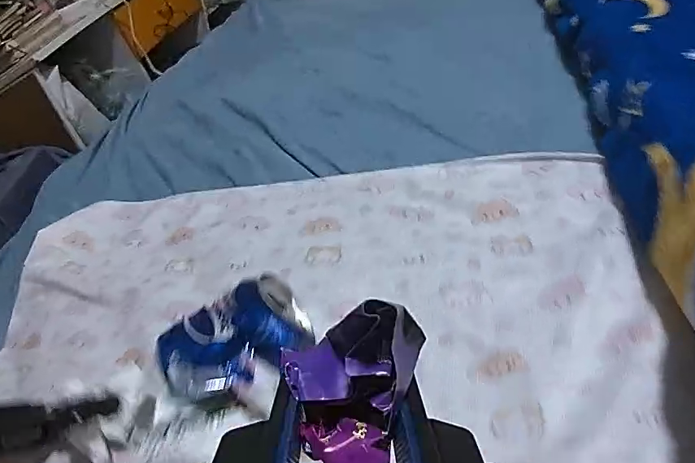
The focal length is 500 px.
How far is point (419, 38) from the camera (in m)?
0.662
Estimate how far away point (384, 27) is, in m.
0.737
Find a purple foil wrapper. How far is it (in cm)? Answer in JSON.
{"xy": [351, 381], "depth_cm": 10.7}
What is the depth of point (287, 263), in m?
0.385
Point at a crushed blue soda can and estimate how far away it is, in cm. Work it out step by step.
Location: (211, 352)
Opposite edges: (169, 384), (297, 304)
Apparent span = √((297 − 169)² + (384 − 304)²) = 151 px
True span ≈ 9.3 cm
Depth = focal length × true span / apparent span = 500 × 9.3 / 151 = 30.8 cm
